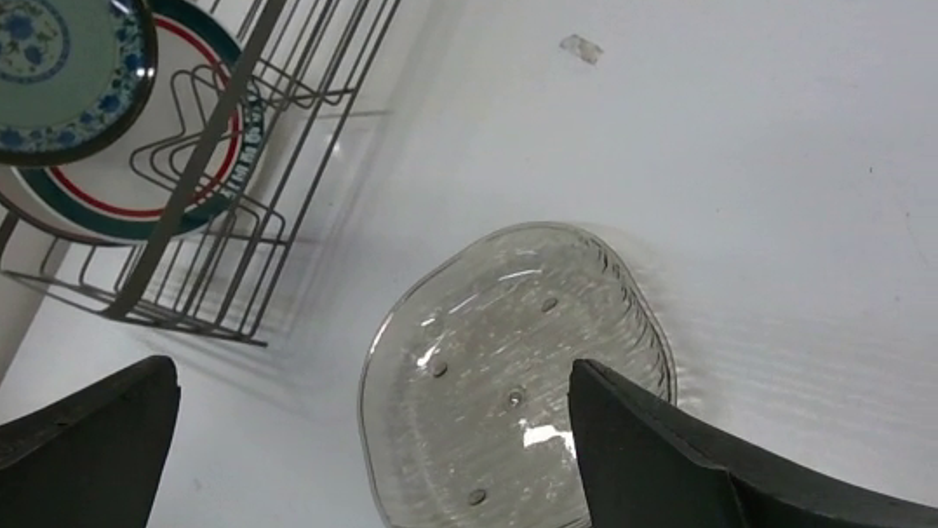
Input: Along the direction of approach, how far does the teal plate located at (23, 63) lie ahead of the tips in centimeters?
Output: Along the gripper's pointing direction, the teal plate located at (23, 63) lies ahead of the fingertips by 26.5 cm.
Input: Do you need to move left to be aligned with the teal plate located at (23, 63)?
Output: yes
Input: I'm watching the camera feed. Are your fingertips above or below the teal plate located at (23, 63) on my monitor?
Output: In the shot, the fingertips are below the teal plate located at (23, 63).
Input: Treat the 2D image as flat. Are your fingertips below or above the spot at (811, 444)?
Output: In the 2D image, the fingertips are above the spot at (811, 444).
